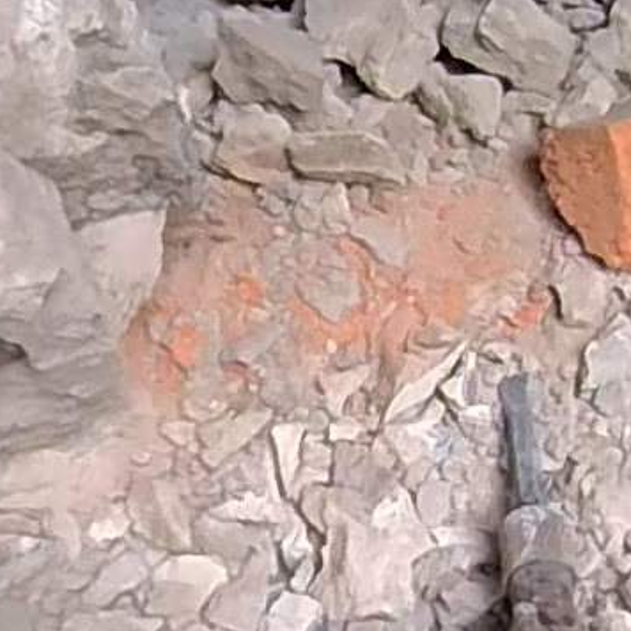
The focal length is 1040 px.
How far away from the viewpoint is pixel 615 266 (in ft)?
2.25

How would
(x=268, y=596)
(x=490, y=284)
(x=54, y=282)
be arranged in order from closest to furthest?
(x=54, y=282) < (x=268, y=596) < (x=490, y=284)

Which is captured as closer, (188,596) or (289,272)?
(188,596)

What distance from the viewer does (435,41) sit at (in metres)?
0.75

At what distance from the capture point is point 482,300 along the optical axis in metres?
0.72

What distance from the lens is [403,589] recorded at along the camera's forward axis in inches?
23.53

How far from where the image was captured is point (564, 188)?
0.70 meters

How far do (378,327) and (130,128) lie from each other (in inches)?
9.03

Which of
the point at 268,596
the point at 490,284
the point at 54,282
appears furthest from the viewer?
the point at 490,284

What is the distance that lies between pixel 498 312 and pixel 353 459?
0.16 metres

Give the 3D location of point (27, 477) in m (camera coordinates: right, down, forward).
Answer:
(-0.176, 0.100, 0.666)

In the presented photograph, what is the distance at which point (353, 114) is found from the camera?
75.2 centimetres

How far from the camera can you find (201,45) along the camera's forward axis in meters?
0.81

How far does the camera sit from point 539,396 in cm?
69.6

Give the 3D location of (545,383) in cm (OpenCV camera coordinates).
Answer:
(15.7, 4.7, 69.7)

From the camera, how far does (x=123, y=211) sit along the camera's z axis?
630 millimetres

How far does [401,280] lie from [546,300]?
0.10 metres

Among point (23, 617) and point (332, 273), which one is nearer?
point (23, 617)

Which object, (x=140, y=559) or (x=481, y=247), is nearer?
(x=140, y=559)

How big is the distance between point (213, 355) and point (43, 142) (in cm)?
21.4

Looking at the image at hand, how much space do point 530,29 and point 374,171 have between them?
151 mm

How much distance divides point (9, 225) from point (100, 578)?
0.28 metres

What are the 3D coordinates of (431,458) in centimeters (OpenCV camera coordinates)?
(7.5, 9.2, 66.2)
